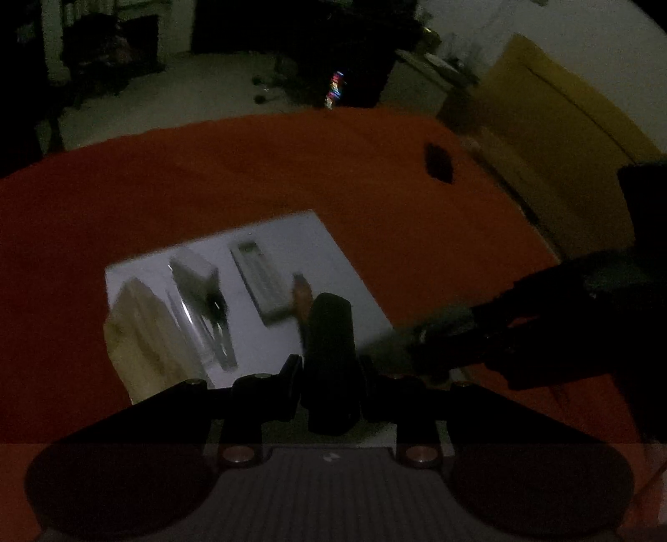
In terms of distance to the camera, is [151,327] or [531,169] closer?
[151,327]

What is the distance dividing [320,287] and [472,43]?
4.455 feet

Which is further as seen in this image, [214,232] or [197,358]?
[214,232]

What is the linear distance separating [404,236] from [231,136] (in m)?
0.461

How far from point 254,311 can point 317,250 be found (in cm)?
14.0

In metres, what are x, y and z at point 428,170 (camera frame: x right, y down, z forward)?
(0.250, -0.311, 0.760)

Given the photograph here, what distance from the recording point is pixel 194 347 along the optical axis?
0.347 metres

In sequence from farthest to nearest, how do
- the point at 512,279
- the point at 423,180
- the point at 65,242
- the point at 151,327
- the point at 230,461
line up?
the point at 423,180 → the point at 512,279 → the point at 65,242 → the point at 151,327 → the point at 230,461

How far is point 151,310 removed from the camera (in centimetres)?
30.0

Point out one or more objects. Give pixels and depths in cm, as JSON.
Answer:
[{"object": "red tablecloth", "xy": [209, 175], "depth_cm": 56.4}, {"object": "white tray", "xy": [306, 244], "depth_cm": 47.6}, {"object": "yellow board", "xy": [554, 121], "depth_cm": 71.1}, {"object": "white remote", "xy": [261, 277], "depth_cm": 40.4}, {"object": "black cylinder", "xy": [332, 334], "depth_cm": 15.1}]

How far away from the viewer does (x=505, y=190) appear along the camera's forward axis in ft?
3.026

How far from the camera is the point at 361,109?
86.7 cm

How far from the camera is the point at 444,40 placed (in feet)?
3.575

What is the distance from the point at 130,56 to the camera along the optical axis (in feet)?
4.592

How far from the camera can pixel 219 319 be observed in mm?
377

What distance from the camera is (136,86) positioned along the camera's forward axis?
1.650 m

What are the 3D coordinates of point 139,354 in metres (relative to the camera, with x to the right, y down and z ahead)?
(-0.209, 0.071, 0.286)

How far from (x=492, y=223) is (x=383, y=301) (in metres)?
0.427
